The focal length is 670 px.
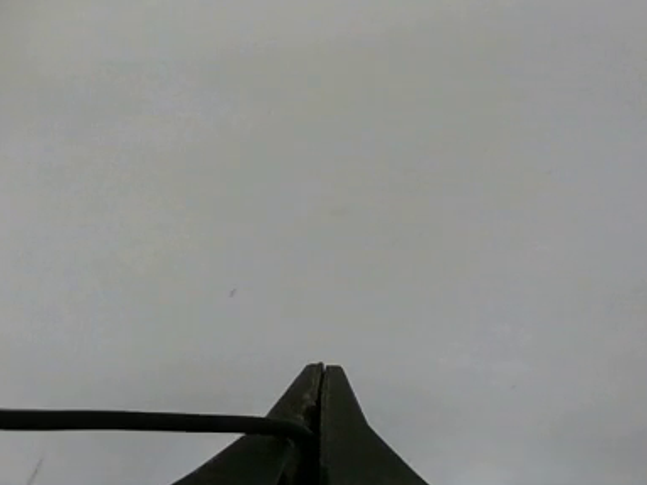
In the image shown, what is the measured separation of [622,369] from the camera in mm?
296

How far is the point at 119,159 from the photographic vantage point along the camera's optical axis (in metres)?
0.48

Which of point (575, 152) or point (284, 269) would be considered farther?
point (284, 269)

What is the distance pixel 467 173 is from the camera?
0.37m

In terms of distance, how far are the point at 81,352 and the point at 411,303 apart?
213mm

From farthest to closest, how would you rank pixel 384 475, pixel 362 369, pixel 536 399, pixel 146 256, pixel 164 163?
pixel 164 163 → pixel 146 256 → pixel 362 369 → pixel 536 399 → pixel 384 475

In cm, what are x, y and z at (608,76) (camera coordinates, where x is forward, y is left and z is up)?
(36.9, -15.9, 9.2)

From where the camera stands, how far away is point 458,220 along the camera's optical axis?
363 mm

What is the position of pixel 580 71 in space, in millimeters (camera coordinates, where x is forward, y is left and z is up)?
(378, -146, 96)

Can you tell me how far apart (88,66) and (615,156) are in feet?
1.33

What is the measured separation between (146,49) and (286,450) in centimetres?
48.8

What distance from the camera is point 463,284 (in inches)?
13.57

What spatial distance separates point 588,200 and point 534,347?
84 millimetres

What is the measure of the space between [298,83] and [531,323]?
229 mm

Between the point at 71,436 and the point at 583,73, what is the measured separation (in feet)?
1.20

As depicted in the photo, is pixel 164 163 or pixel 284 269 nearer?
pixel 284 269

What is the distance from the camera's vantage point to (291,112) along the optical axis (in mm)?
445

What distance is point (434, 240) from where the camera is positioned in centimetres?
36.3

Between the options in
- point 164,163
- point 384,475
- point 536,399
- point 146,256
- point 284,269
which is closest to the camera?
point 384,475

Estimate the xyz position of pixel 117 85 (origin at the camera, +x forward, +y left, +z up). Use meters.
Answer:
(0.524, 0.157, 0.119)

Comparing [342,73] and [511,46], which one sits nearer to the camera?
[511,46]

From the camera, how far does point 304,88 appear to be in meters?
0.45

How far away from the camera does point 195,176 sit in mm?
451
